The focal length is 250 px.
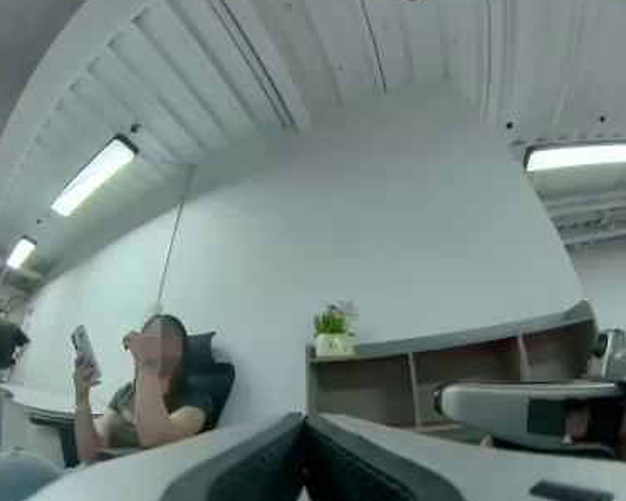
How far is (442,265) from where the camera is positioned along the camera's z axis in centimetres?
89.8

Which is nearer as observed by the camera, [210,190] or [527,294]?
[527,294]

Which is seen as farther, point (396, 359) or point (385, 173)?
point (385, 173)

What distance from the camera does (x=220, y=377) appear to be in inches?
33.94

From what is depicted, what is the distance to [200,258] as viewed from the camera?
1.44m

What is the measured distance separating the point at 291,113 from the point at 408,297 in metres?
1.44

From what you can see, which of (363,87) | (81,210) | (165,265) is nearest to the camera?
(165,265)

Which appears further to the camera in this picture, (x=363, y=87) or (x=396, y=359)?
(x=363, y=87)

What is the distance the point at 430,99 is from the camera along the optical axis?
4.972ft

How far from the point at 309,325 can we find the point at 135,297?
1.36 metres

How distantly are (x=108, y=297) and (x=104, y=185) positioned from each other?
3.934 feet

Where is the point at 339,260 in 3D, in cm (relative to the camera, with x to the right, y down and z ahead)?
(11.4, 4.1, 107.3)

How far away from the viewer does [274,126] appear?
77.56 inches

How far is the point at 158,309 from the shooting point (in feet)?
4.39

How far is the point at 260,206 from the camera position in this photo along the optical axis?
57.86 inches

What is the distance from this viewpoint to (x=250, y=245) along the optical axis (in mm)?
1327

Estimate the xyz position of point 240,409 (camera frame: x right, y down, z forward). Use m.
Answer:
(-0.288, 0.625, 0.851)

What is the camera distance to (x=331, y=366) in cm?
82.6

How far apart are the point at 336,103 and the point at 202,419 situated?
2.11 m

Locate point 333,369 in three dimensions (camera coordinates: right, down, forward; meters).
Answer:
(0.073, 0.415, 0.818)

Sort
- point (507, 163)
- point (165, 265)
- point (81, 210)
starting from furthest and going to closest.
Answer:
point (81, 210), point (165, 265), point (507, 163)

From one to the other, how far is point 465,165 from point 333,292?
88.8cm

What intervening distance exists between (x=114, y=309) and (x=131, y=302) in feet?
0.77
